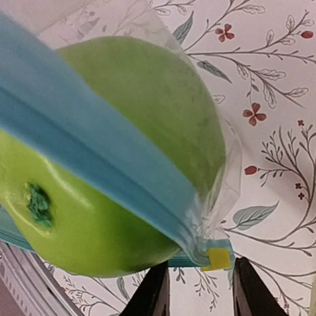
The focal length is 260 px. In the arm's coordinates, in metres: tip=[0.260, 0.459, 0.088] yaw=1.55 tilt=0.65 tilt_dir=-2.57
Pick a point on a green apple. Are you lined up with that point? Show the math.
Green apple: at (95, 224)
Where the gripper would land if lowered straight down: (247, 221)
Gap right in the picture ≈ -0.009 m
Gap up in the picture ≈ 0.028 m
Picture right, in the arm's axes = (cos(yaw), sin(yaw)) = (cos(1.55), sin(1.55)) = (0.021, 1.000)
Picture up, in the arm's axes = (-sin(yaw), cos(yaw)) = (-1.000, 0.021)
Move = gap right · picture right + gap up · picture up = -0.009 · (0.021, 1.000) + 0.028 · (-1.000, 0.021) = (-0.028, -0.008) m
Goal = tip + move = (0.260, 0.459) + (-0.028, -0.008) = (0.232, 0.451) m
Distance to move = √((-0.028)² + (-0.008)²) = 0.029 m
Lined up (within 0.02 m)? 0.029 ≥ 0.02, so no
